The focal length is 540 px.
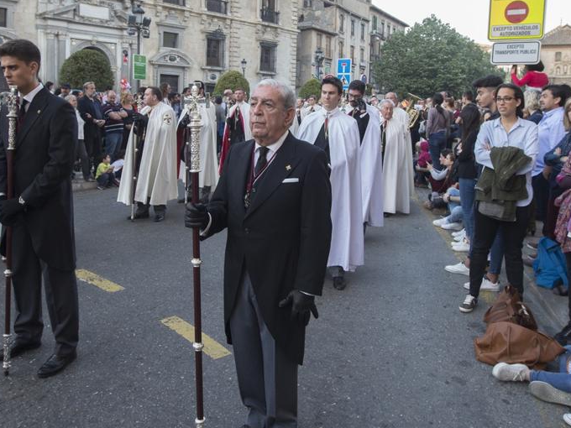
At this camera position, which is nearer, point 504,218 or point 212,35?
point 504,218

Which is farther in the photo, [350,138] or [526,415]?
[350,138]

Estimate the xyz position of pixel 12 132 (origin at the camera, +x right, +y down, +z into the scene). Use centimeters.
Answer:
(-190, -58, 364)

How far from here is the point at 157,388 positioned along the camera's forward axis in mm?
3578

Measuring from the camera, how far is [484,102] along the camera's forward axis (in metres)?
5.90

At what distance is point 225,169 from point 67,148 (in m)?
1.38

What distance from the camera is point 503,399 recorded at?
361cm

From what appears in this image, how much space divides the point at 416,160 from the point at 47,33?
70.6ft

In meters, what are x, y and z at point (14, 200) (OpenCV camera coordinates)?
(-1.81, -0.10, 3.54)

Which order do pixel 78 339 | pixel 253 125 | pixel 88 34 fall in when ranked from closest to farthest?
1. pixel 253 125
2. pixel 78 339
3. pixel 88 34

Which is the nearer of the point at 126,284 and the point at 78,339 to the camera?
the point at 78,339

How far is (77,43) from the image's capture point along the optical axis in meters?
27.7

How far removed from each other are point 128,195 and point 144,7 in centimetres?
2573

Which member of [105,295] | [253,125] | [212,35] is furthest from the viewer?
[212,35]

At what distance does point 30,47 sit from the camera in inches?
146

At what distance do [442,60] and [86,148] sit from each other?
1766 inches

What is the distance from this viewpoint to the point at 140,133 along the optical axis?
27.6 ft

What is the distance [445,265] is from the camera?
6.51 meters

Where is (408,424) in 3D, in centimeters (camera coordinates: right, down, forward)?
(72, 122, 332)

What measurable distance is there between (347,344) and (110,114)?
9.77 meters

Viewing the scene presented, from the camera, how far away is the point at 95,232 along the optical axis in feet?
24.3

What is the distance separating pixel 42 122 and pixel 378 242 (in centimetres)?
490

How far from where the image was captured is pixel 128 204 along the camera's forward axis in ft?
28.3
